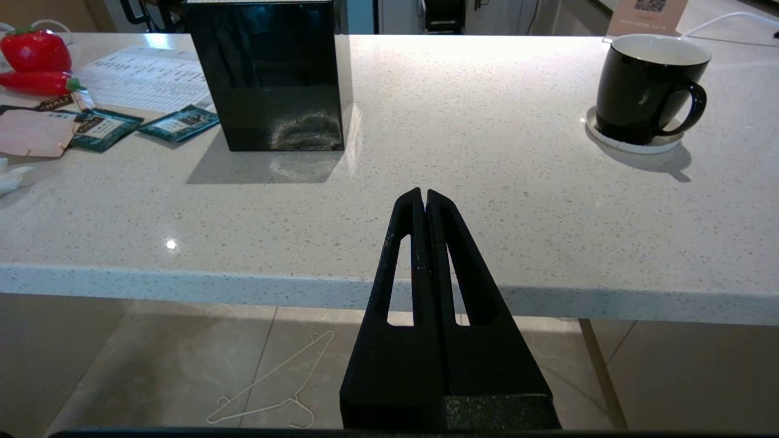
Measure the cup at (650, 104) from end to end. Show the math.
True span ≈ 12.2 cm
Opposite edges: (646, 143), (659, 35)
Span in pixels = √((659 - 646)² + (143 - 35)²) = 109 px
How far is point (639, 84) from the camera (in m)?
0.401
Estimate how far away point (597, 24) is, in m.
1.122
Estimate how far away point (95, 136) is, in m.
0.476
